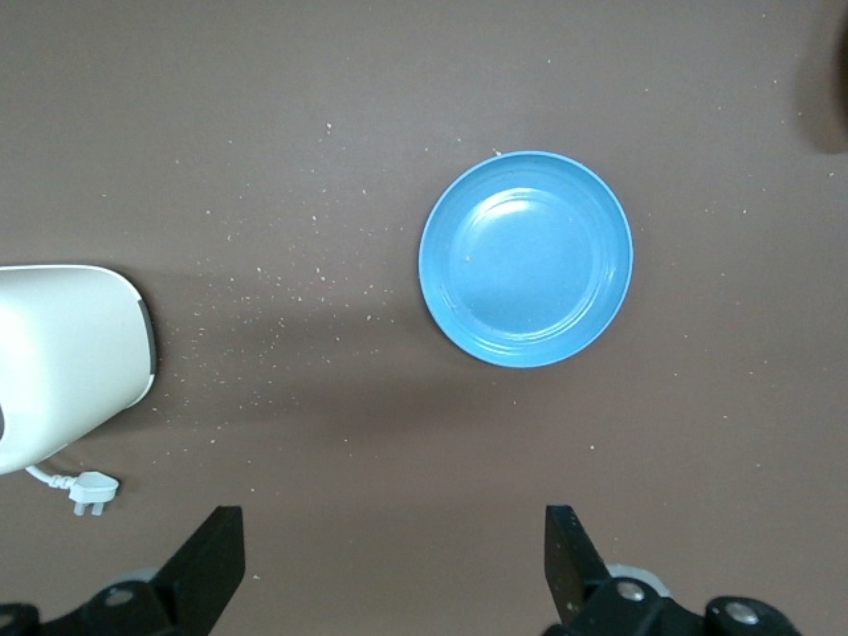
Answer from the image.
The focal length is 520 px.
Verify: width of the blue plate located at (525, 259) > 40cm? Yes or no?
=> no
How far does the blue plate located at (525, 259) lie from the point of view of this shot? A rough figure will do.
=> about 49cm
